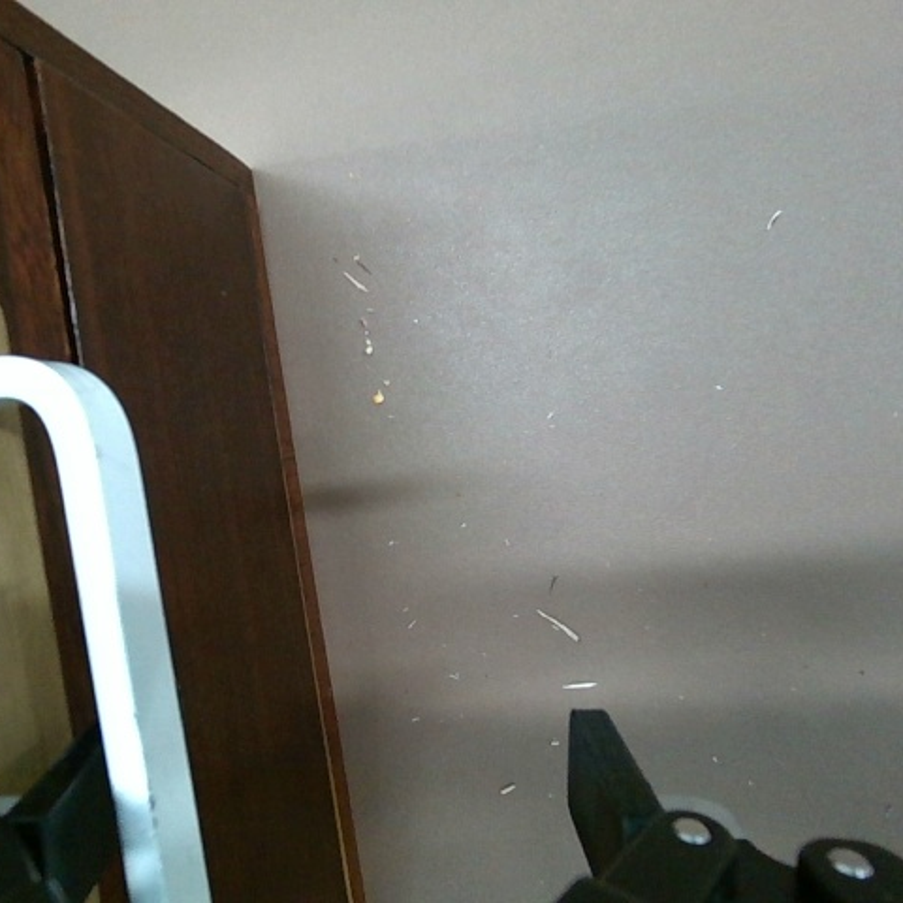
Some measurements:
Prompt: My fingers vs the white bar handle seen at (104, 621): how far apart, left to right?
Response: left by 1.5 inches

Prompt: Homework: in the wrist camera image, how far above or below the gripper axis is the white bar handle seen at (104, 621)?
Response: up by 1.6 inches

